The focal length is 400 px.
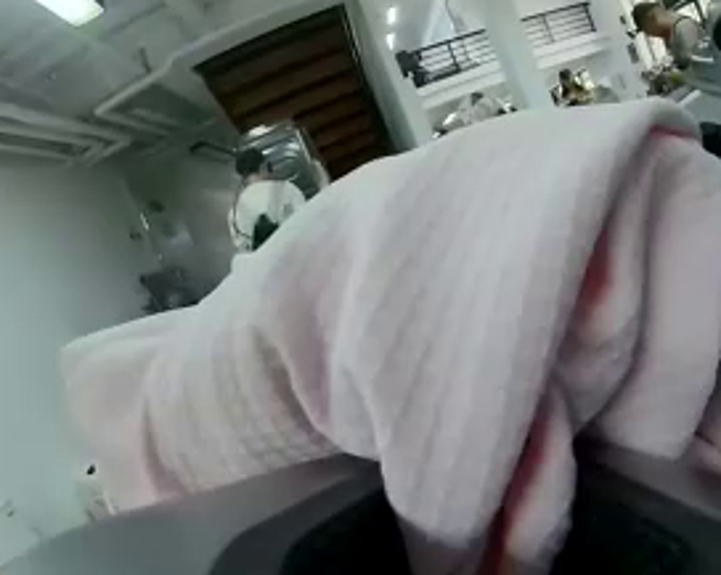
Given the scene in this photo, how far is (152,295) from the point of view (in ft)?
11.434

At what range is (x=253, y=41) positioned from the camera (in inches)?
113.10

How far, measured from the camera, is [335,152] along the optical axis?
420.6 cm

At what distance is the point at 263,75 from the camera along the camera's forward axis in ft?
10.620

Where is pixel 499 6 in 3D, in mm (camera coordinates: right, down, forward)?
(913, -2085, 2410)

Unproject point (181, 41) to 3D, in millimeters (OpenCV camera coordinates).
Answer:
(-1371, -1696, 2609)

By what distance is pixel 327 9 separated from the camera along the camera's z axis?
2.805m

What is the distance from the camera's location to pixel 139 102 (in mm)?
2950

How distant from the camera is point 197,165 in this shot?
4538 mm

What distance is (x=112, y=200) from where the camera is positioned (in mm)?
3537

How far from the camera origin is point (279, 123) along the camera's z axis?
288.9 cm

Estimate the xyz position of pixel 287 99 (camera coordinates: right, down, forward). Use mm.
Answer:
(-723, -1679, 3509)
